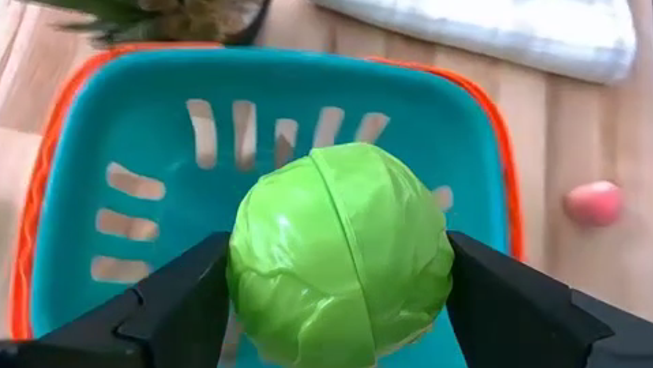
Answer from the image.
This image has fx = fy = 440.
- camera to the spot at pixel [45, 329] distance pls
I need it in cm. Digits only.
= 18.4
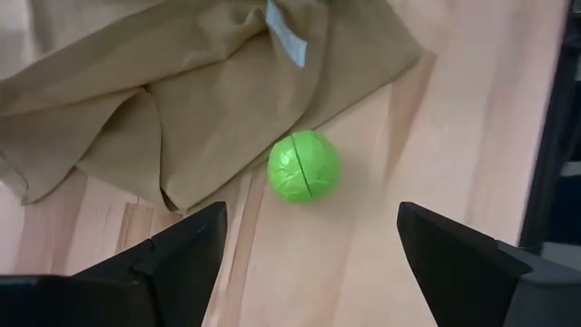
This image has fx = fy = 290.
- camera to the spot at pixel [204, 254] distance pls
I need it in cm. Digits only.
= 8.3
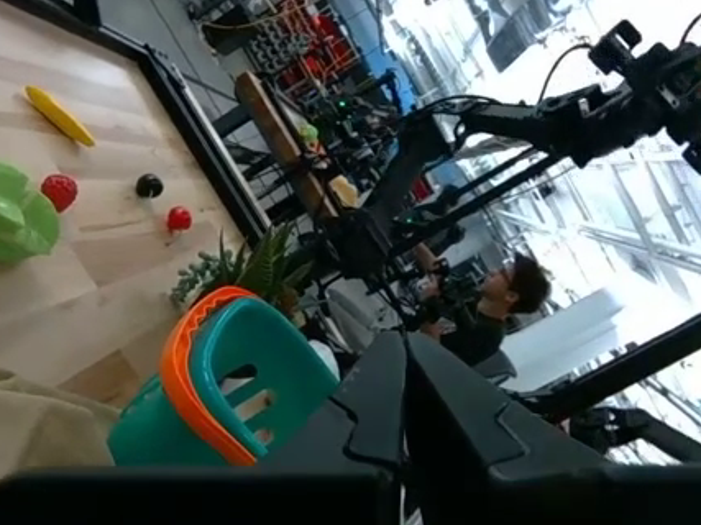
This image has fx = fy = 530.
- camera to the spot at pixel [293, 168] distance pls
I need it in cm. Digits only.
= 175.7
